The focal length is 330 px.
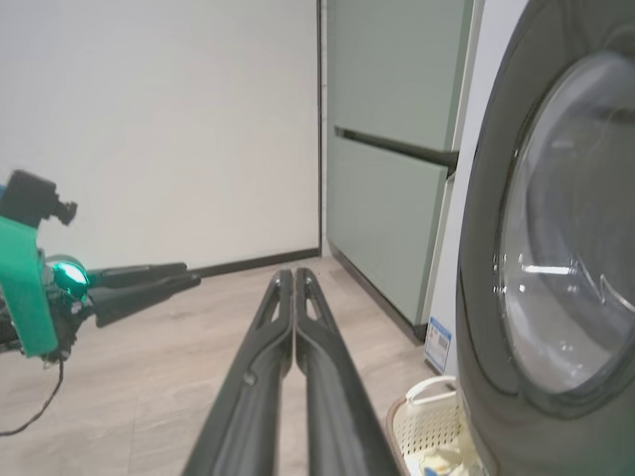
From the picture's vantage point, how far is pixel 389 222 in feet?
2.68

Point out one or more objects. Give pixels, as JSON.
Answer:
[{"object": "door", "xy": [575, 231]}]

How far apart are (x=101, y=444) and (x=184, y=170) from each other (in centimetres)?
76.5

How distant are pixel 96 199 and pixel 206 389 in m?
0.70

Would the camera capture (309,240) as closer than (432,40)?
No

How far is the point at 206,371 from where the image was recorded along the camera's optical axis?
30.47 inches

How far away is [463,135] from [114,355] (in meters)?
0.95

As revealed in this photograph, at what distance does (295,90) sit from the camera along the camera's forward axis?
3.378 ft

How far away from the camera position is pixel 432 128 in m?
0.61

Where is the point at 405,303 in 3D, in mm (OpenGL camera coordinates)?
(218, -166, -824)

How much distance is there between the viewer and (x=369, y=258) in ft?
3.15

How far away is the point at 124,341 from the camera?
33.93 inches

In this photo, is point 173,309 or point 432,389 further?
point 173,309

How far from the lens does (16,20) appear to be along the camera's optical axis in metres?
0.74

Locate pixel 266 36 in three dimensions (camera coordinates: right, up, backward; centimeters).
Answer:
(-14.8, 59.2, -93.3)

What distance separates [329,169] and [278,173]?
177 millimetres

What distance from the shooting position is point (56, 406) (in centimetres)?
66.1

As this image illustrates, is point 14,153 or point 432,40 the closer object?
point 432,40
